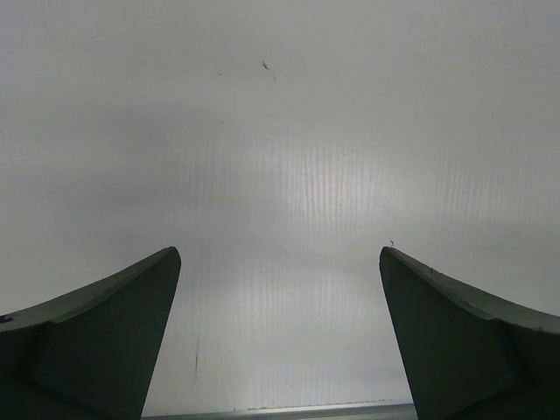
Is the separation between the surface at (419, 375) and the camera under 60mm? Answer in JSON.
Answer: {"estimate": false}
Is the separation between the surface at (174, 401) and the camera under 100mm? Answer in JSON.
Answer: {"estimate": false}
Is the separation between the surface at (88, 80) and the camera under 100mm? Answer in JSON.
Answer: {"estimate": false}
